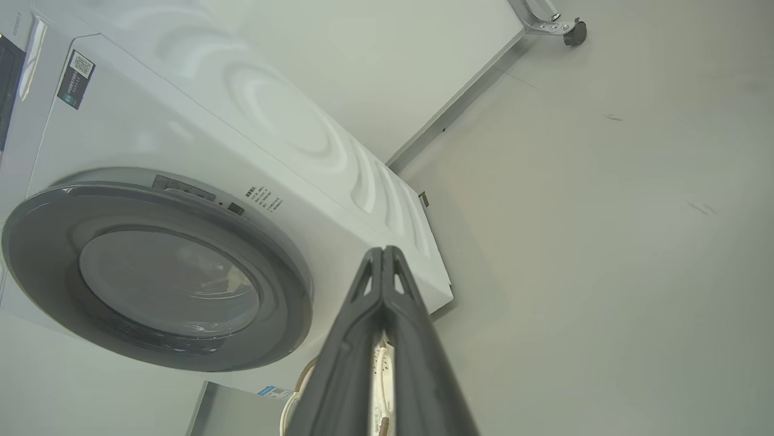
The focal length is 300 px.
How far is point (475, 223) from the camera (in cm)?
72.3
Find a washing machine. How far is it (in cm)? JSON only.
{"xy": [200, 204], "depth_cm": 38.3}
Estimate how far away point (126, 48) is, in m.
0.342
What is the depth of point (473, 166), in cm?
85.0
